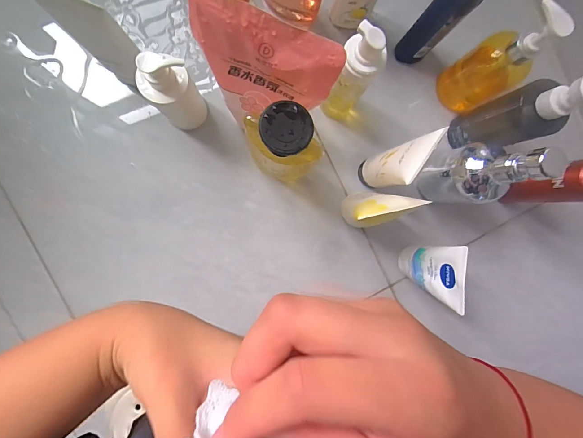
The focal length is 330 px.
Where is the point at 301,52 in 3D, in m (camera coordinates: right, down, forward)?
(0.009, -0.142, 0.279)

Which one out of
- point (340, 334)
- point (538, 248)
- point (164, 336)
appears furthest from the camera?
point (538, 248)

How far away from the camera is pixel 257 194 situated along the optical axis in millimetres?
472

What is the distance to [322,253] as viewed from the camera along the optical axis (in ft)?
1.575

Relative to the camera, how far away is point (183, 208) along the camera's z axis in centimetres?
46.5

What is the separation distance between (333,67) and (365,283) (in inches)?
12.39

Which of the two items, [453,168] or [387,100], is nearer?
[453,168]

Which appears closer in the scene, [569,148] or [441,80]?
[441,80]

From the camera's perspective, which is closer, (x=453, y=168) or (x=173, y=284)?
(x=453, y=168)

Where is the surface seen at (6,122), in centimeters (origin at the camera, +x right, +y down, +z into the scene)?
(-36.5, -12.5, 44.8)

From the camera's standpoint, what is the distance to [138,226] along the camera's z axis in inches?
18.30

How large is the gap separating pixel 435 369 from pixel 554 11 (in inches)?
14.53

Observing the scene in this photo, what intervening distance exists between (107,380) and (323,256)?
315mm

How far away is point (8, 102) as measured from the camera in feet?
1.465

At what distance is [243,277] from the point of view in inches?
18.43

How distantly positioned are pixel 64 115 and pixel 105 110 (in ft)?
0.166

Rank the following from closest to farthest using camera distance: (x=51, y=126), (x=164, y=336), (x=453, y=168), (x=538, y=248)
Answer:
(x=164, y=336) → (x=453, y=168) → (x=51, y=126) → (x=538, y=248)

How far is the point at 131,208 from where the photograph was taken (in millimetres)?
465

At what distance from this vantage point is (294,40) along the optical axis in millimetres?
273

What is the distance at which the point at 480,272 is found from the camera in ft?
1.659

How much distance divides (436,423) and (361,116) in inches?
17.26

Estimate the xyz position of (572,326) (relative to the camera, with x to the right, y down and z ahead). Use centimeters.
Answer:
(44.5, 17.0, 50.8)
